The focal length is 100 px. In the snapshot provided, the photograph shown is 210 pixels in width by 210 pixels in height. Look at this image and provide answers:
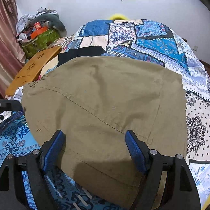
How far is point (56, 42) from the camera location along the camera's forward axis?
0.79 metres

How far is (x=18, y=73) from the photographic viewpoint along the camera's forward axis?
55.2 cm

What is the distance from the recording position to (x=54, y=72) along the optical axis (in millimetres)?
188

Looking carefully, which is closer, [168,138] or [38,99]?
[168,138]

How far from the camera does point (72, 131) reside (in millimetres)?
105

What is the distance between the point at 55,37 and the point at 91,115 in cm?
171.9

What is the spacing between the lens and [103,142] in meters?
0.10

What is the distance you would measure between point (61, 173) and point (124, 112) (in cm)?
9.8

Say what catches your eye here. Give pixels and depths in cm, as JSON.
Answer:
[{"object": "wooden lap tray", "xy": [35, 67], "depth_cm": 51.8}]

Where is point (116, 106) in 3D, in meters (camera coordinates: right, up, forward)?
(0.015, -0.001, 0.124)

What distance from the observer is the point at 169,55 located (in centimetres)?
27.2

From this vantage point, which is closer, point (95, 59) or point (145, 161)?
point (145, 161)

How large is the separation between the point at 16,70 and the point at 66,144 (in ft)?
5.68

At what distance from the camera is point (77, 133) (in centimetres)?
10.4

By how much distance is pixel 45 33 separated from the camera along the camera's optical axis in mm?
986

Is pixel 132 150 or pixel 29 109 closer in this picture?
pixel 132 150

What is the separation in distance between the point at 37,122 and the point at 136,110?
132 millimetres

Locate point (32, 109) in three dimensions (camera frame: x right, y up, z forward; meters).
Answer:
(-0.111, -0.007, 0.125)
